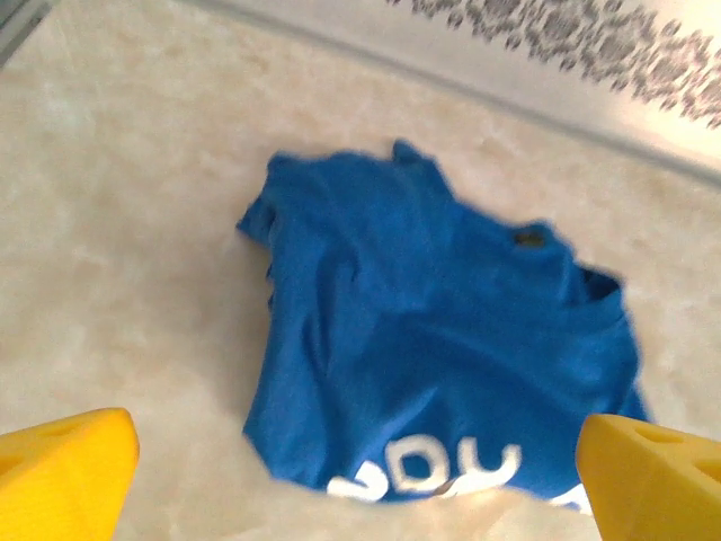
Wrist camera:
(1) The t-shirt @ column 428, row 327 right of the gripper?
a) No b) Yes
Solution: b) Yes
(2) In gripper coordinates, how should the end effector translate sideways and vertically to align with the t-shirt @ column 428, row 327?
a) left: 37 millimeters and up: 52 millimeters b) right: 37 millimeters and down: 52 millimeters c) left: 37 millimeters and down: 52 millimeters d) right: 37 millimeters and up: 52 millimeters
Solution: b) right: 37 millimeters and down: 52 millimeters
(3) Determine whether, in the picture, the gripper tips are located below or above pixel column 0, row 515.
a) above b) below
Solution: a) above
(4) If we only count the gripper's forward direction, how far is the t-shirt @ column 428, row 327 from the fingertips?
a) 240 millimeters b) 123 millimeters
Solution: b) 123 millimeters
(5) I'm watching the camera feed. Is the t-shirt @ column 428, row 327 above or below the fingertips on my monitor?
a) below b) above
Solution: b) above
